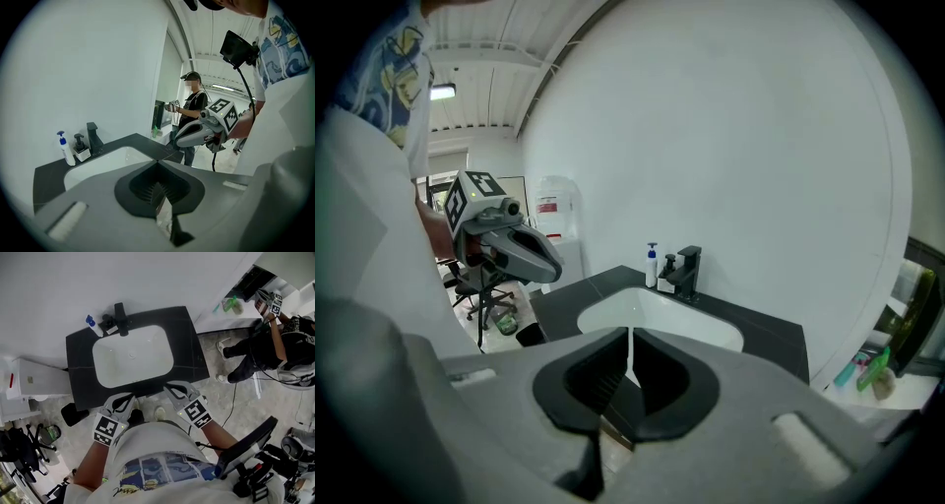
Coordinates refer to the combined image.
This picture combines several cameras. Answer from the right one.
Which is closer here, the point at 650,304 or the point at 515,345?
the point at 650,304

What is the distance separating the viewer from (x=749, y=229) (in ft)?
1.197

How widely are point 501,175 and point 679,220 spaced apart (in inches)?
132.08

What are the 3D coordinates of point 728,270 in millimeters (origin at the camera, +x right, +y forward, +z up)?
(309, 429, -57)

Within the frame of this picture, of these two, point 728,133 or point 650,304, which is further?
point 650,304

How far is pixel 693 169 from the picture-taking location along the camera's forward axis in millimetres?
429

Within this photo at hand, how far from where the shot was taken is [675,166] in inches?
18.36

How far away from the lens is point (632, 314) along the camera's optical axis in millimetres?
535

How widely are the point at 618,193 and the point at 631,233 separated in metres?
0.202

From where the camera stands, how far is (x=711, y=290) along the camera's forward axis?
481 millimetres

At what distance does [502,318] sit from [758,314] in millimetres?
1815

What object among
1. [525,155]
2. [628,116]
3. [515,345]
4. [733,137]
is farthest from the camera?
[525,155]

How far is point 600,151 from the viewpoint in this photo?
0.690 metres

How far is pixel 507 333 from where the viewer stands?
3.433ft

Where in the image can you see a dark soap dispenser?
[667, 270]

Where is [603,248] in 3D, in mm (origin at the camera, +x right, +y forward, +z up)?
(-161, 854, 22)

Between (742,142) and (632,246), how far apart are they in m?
0.570

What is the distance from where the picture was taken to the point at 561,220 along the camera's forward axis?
0.951 meters
